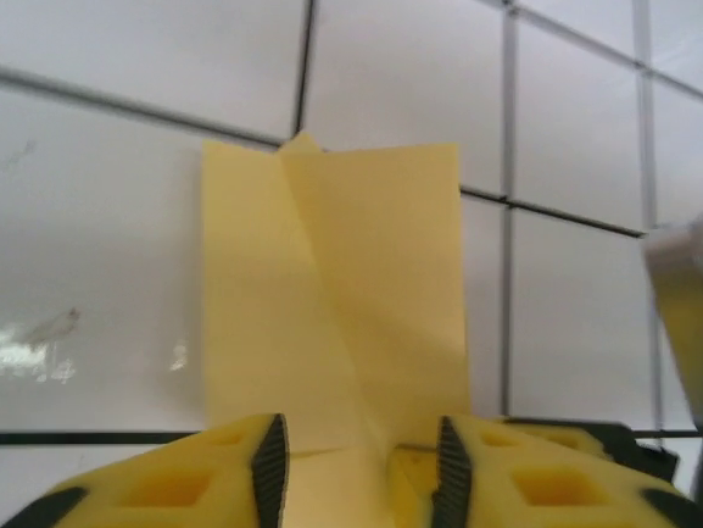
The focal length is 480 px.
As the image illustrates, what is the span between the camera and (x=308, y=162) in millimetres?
167

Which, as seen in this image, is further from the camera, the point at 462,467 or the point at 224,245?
the point at 224,245

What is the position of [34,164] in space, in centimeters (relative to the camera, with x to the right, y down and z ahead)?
(-9.2, -2.9, 14.0)

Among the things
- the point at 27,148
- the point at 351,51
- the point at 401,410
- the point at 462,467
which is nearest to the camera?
the point at 462,467

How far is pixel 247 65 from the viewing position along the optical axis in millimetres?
172

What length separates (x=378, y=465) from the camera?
0.16 meters

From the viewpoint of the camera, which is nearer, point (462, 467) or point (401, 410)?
point (462, 467)

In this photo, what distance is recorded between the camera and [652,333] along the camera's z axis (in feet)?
0.80

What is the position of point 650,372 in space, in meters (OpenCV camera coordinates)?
(0.150, 0.055, 0.239)

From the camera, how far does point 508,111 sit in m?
0.22

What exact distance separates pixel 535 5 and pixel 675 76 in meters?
0.11

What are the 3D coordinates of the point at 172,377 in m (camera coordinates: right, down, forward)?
(-0.055, 0.035, 0.148)

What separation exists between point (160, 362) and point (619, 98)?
0.26 meters

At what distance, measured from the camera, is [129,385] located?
0.468 ft

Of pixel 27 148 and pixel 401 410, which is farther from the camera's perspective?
pixel 401 410

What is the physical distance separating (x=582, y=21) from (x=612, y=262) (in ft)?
0.43

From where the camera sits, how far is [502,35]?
0.744 feet

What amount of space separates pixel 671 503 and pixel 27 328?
151 mm

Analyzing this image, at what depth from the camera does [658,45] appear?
0.28m

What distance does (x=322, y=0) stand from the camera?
18.8 centimetres

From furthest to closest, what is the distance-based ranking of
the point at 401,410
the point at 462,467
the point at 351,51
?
the point at 351,51, the point at 401,410, the point at 462,467

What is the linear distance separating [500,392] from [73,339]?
6.19 inches

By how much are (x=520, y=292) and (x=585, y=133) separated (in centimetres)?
9.6
